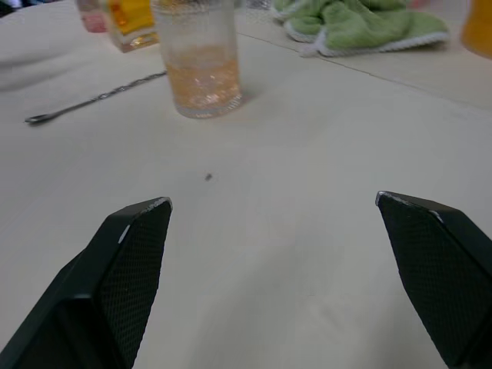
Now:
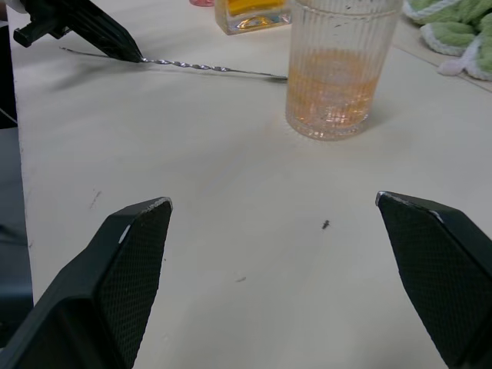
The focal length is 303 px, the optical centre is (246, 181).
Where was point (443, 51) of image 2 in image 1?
[303, 40]
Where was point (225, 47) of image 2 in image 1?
[123, 62]
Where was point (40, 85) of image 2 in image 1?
out of view
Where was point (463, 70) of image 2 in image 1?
[318, 51]
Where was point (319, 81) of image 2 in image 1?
[190, 70]
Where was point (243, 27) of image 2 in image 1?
[137, 43]
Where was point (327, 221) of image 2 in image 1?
[209, 174]
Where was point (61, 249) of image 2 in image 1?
out of view
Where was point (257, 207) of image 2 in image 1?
[155, 175]
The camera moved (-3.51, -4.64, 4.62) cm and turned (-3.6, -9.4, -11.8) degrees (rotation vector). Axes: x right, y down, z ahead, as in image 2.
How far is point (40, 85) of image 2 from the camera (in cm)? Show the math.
Match in image 1: out of view, so can't triangulate
Depth by eye ≈ 30.1 cm
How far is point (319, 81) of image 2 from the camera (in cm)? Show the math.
Match in image 1: (190, 70)
Lens distortion: small
With the camera's turn undone = (190, 70) rotated by (3.6, 9.4, 11.8) degrees = (265, 45)
Disparity in x = 265 - 319 = -54 px
Pixels from centre = 265 - 246 = 19 px
Depth = (focal length * move right - pixels from centre * move ahead) / disparity = (303 * (-3.51) - 19 * 4.62) / (-54) = (-1063.53 - 87.78) / (-54) = -1151.31 / (-54) = 21.3 cm
